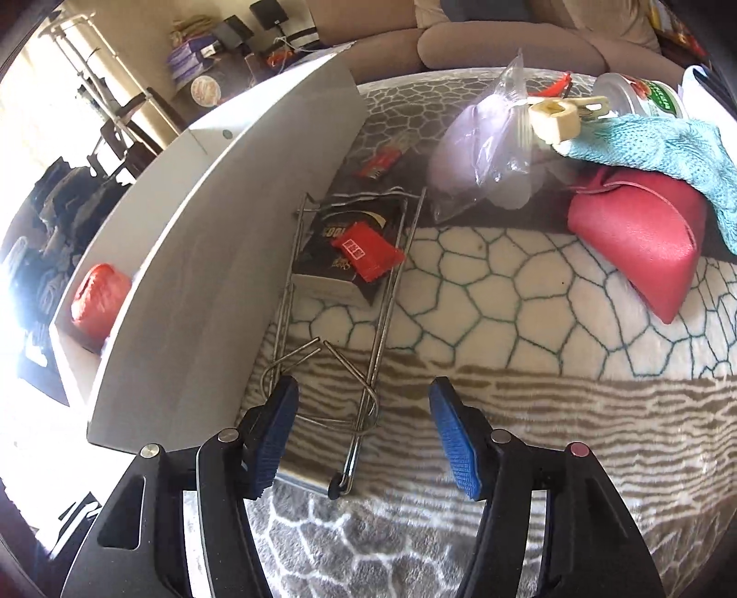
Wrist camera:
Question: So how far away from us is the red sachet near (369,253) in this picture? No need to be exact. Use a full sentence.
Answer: The camera depth at the red sachet near (369,253) is 15 centimeters.

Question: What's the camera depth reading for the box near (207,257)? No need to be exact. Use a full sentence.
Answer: The box near (207,257) lies at roughly 14 centimeters from the camera.

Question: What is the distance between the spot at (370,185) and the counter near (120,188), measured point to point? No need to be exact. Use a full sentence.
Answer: I can't see the counter here.

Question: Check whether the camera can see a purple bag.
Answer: yes

